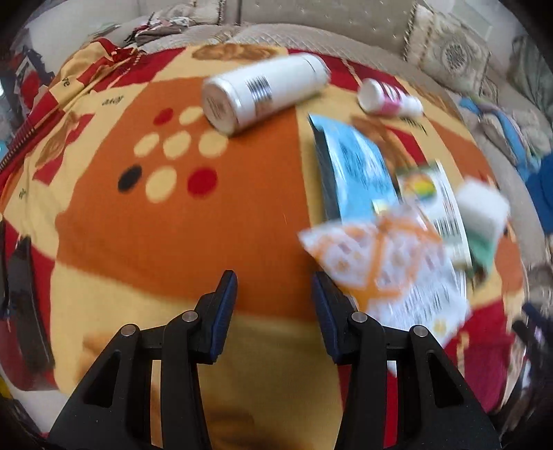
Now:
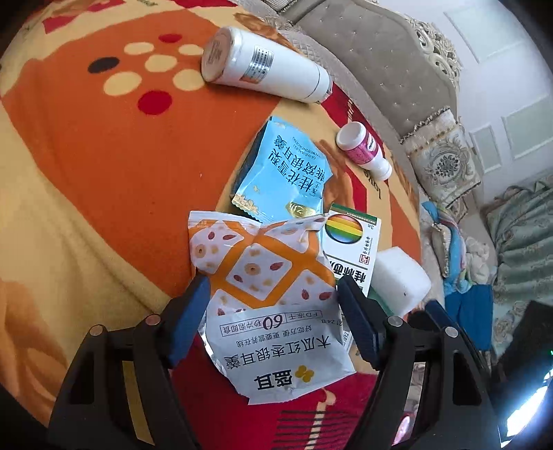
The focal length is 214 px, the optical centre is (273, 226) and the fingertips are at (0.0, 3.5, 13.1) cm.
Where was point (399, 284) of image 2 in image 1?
[483, 216]
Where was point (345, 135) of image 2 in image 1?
[367, 100]
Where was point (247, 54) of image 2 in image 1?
[245, 91]
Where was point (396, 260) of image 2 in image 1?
[472, 195]
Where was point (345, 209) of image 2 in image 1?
[408, 169]
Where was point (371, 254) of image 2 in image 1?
[451, 200]
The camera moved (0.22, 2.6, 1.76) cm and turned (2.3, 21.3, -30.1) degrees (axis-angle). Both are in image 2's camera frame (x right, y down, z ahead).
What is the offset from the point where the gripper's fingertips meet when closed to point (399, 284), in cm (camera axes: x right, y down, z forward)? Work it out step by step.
In image 1: (483, 216)
Lens distortion: too large to triangulate
Depth: about 14.4 cm
Right of the camera: about 10.0 cm
Down from the camera: about 4.6 cm
Offset = (right, down, depth) - fingertips = (10.0, 4.6, 14.4) - (0.0, 3.5, 13.1) = (10.0, 1.1, 1.3) cm
If I closed now, would that point be between the fingertips? no
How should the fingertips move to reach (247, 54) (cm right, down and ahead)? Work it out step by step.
In image 1: (245, 91)
Lens distortion: too large to triangulate
Depth: about 14.4 cm
Right of the camera: about -2.3 cm
Down from the camera: about -15.3 cm
Offset = (right, down, depth) - fingertips = (-2.3, -15.3, 14.4) - (0.0, 3.5, 13.1) = (-2.3, -18.8, 1.3) cm
If I closed now, would that point be between the fingertips? no
